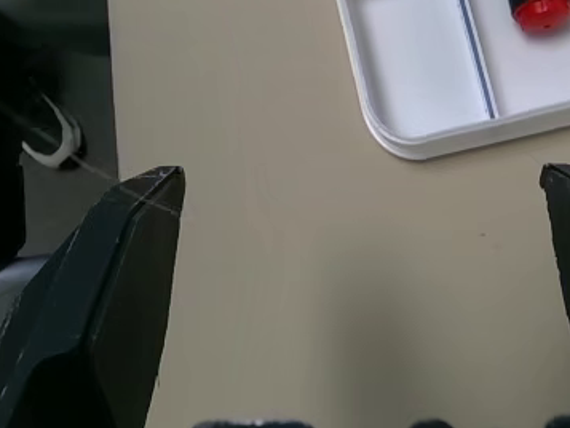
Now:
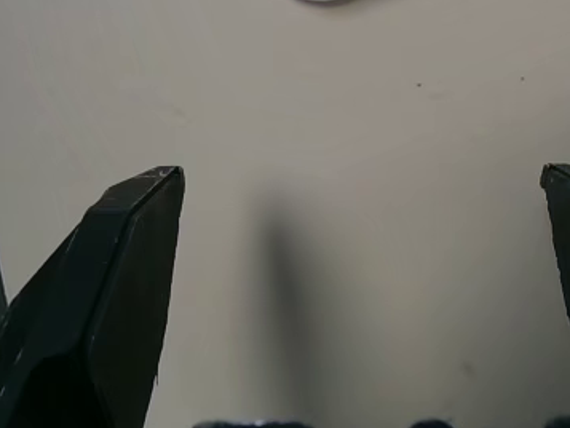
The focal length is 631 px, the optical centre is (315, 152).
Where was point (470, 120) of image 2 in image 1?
[524, 271]
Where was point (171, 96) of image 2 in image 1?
[286, 221]
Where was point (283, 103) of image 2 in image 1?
[374, 237]
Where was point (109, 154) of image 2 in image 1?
[232, 260]
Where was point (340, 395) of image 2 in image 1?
out of view
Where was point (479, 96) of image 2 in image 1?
[533, 252]
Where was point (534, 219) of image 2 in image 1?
out of view
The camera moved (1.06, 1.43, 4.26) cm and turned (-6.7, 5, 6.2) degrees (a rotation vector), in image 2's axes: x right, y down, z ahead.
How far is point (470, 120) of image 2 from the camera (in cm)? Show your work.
Same point in image 1: (524, 271)
Lens distortion: small
Corrected for the turn = (524, 271) rotated by (6.7, -5, -6.2) degrees = (469, 175)
Disparity in y = 175 - 120 = 55 px
Pixels from centre = 175 - 152 = 23 px
Depth = (focal length * move down - pixels from centre * move ahead) / disparity = (631 * 1.43 - 23 * 4.26) / 55 = (902.33 - 97.98) / 55 = 804.35 / 55 = 14.6 cm
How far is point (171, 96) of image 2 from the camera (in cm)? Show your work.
Same point in image 1: (286, 221)
Lens distortion: small
Corrected for the turn = (286, 221) rotated by (6.7, -5, -6.2) degrees = (235, 153)
Disparity in x = 235 - 171 = 64 px
Pixels from centre = 235 - 315 = -80 px
Depth = (focal length * move right - pixels from centre * move ahead) / disparity = (631 * 1.06 - (-80) * 4.26) / 64 = (668.86 - (-340.8)) / 64 = 1009.66 / 64 = 15.8 cm
